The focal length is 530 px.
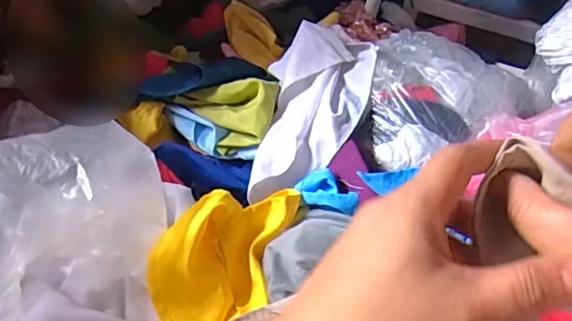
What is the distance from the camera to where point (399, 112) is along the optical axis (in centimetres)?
81.1

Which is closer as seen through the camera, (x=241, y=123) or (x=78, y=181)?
(x=78, y=181)

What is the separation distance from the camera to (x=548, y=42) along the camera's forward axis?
36.56 inches

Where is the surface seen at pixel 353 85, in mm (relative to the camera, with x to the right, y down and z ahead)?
(109, -121, 861)

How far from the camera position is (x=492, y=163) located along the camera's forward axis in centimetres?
25.3

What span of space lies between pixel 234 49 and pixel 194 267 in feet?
1.84

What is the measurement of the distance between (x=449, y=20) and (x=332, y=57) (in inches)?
23.21

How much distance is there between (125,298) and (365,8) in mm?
732

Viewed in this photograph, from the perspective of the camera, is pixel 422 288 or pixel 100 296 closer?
pixel 422 288

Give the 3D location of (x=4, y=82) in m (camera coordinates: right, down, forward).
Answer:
(-0.518, -0.144, 0.993)

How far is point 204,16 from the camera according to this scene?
1219mm

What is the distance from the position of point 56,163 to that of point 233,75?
1.231 ft

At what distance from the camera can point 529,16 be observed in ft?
4.02

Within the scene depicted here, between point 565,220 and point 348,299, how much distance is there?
3.98 inches

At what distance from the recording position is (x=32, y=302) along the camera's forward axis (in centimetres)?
60.5

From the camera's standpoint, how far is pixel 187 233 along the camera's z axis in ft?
2.10

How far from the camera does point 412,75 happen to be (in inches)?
33.38

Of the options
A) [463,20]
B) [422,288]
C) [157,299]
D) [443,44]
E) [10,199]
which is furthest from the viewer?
[463,20]

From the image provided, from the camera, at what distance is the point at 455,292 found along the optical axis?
0.20 m

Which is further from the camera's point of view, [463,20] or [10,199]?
[463,20]

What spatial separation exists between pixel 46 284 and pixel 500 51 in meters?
1.13

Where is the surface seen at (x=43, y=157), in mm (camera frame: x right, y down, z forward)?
(-269, -4, 595)

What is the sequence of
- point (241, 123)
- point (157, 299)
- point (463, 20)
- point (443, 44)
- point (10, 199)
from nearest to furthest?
1. point (10, 199)
2. point (157, 299)
3. point (241, 123)
4. point (443, 44)
5. point (463, 20)
